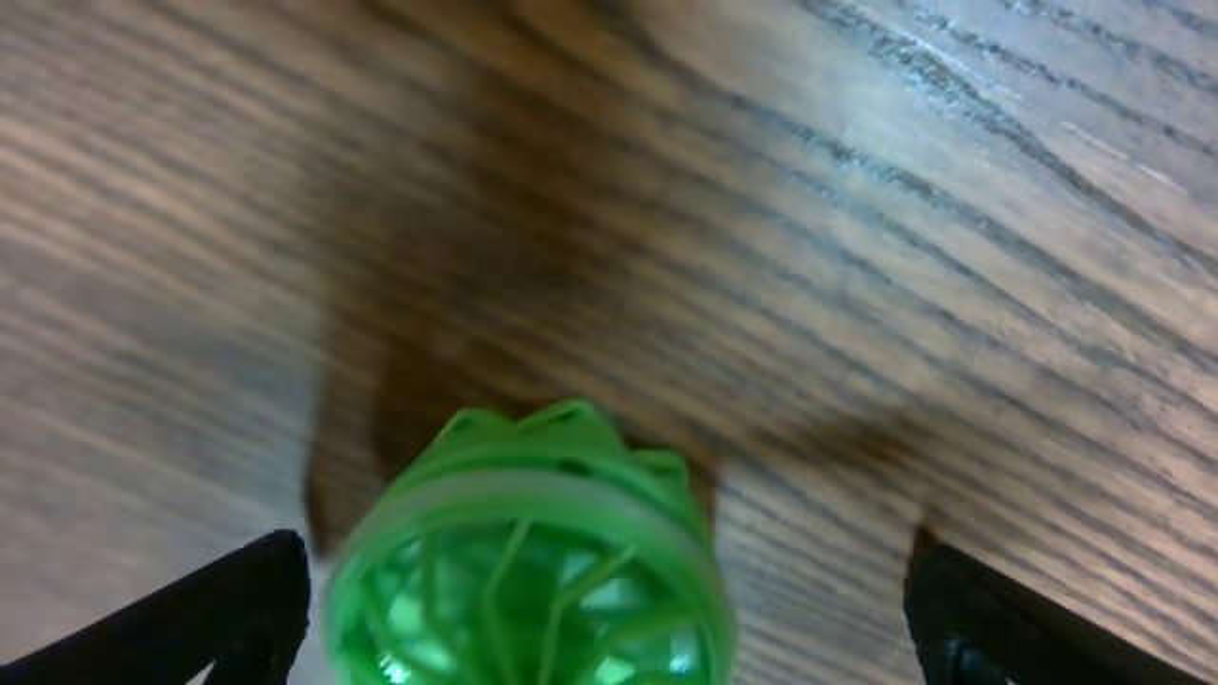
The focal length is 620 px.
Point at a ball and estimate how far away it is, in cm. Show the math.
Position in the image: (530, 552)
Endpoints: (347, 542), (710, 542)
Apparent span = 710 − 347 = 363 px
True span ≈ 4.3 cm
Depth = focal length × true span ÷ apparent span = 620 × 4.3 ÷ 363 = 7.3 cm
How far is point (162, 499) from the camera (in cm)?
9.8
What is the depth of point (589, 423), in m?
0.086
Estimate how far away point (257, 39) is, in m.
0.073
